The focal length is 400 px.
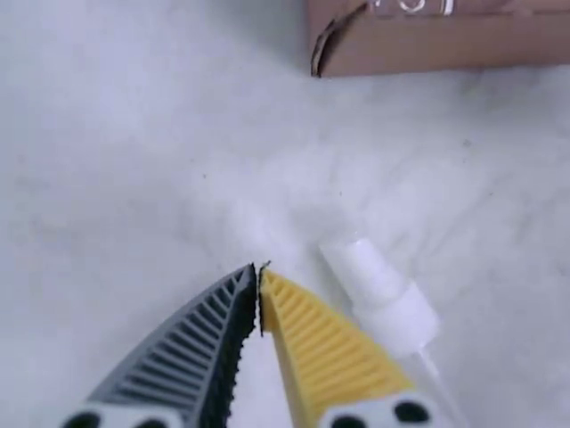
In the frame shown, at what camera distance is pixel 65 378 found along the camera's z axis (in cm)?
13.8

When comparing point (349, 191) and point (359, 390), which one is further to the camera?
point (349, 191)

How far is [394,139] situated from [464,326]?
0.244ft

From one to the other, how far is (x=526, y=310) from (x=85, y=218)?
0.164 metres

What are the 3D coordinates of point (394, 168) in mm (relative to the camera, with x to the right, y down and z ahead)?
(40, -17, 148)

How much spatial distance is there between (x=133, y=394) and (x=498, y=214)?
13.6 cm

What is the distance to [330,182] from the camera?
146 millimetres

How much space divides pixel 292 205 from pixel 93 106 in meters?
0.076

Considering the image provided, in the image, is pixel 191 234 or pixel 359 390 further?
pixel 191 234

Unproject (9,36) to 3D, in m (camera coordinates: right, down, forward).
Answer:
(-0.094, -0.061, 0.136)

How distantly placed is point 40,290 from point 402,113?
0.141 metres

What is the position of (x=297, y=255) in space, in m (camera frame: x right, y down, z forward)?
(0.004, 0.015, 0.145)

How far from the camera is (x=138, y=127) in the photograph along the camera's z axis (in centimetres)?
14.0

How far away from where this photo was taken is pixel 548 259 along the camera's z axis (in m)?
0.153

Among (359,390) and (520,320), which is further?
(520,320)

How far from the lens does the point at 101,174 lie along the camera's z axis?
0.139 metres

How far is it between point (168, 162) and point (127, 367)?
0.249ft

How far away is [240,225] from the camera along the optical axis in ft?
0.469

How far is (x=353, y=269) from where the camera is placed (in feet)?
0.481

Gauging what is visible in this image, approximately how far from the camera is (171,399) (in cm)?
7.8

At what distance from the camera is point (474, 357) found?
0.496 feet
